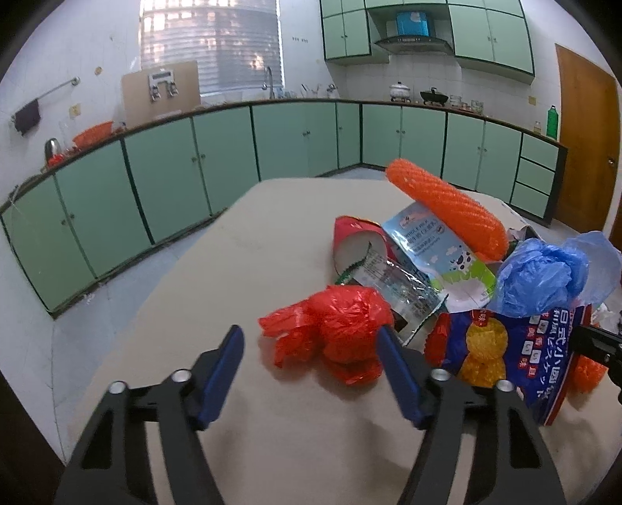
Prompt: The spot at x=199, y=199 — depth?
[1] 76 centimeters
[2] 255 centimeters
[3] 139 centimeters
Response: 3

Prompt: distance from the spot at x=200, y=131 to the spot at x=362, y=135?
[1] 63 centimeters
[2] 105 centimeters
[3] 174 centimeters
[4] 38 centimeters
Response: 3

Prompt: Work out how far the spot at x=130, y=136 is from the camera's viewpoint.
[1] 90 centimeters
[2] 52 centimeters
Response: 1

Prompt: which one closer to camera, the spot at x=334, y=165 or the spot at x=200, y=131?
[1] the spot at x=200, y=131
[2] the spot at x=334, y=165
Response: 1

Prompt: Give the depth of the spot at x=362, y=135 relative to the camera.
[1] 104 centimeters
[2] 350 centimeters
[3] 156 centimeters
[4] 234 centimeters
Response: 4

Prompt: How far away from the viewer does the spot at x=199, y=339 sit?
[1] 9 centimeters
[2] 17 centimeters
Response: 2

